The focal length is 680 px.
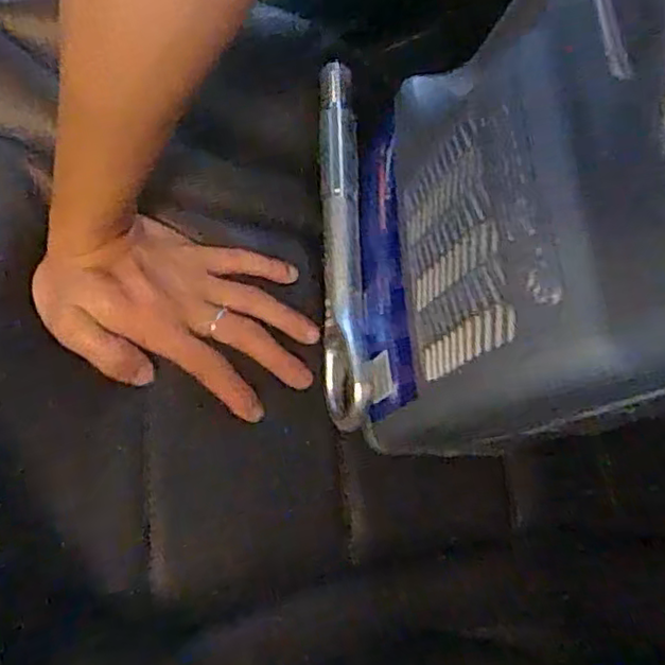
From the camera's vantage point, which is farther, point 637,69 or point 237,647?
point 237,647

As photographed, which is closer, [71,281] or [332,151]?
[71,281]

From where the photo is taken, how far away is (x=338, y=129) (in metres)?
0.415

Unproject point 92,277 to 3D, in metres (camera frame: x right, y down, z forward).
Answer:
(-0.131, -0.034, 0.367)

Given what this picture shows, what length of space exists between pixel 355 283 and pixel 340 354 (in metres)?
0.044

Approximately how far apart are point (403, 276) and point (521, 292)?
0.330 feet

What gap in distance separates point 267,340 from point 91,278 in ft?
0.343

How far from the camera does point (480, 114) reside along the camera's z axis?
270 mm

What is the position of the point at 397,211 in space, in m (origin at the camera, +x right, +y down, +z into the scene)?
(0.034, -0.068, 0.355)

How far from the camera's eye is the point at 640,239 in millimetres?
202

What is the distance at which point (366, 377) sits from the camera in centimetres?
38.1

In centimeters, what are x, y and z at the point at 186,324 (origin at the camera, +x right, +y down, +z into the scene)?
(-8.3, -0.9, 38.4)

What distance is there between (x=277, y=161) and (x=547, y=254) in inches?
10.01

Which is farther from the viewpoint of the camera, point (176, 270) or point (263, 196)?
point (263, 196)

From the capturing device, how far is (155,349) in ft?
1.241

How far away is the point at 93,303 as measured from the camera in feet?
1.208

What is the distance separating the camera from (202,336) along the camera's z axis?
38.5 cm

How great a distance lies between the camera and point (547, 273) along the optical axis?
0.236m

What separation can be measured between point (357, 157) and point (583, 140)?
0.206m

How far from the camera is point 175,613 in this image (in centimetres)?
37.1

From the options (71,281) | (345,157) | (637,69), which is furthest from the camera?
(345,157)

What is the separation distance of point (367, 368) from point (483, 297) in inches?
5.00

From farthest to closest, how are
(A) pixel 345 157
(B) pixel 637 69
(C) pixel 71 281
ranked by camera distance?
(A) pixel 345 157 > (C) pixel 71 281 > (B) pixel 637 69
